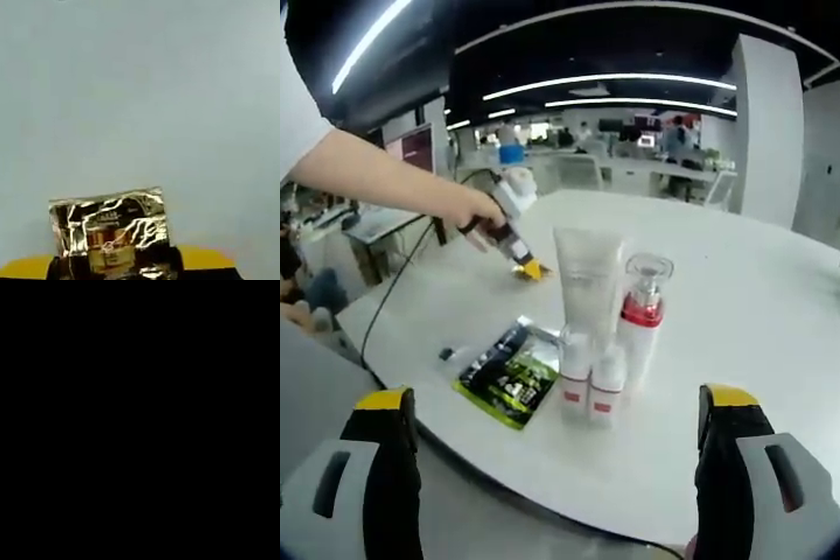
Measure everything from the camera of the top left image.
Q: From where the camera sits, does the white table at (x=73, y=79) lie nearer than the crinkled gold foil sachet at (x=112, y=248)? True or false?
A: false
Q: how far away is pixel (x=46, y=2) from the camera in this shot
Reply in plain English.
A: Relative to the camera, pixel (x=46, y=2) sits at a depth of 21.4 cm.
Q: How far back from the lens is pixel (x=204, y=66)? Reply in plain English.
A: The distance from the camera to pixel (x=204, y=66) is 19.5 cm.
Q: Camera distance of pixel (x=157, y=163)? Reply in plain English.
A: The photo places pixel (x=157, y=163) at a depth of 15.6 cm.
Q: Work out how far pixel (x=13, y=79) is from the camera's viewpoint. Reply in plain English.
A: In camera coordinates, pixel (x=13, y=79) has a depth of 17.0 cm.
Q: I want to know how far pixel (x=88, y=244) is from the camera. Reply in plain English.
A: The depth at pixel (x=88, y=244) is 11.1 cm.
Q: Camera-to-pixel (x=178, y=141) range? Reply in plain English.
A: Pixel (x=178, y=141) is at a depth of 16.4 cm.
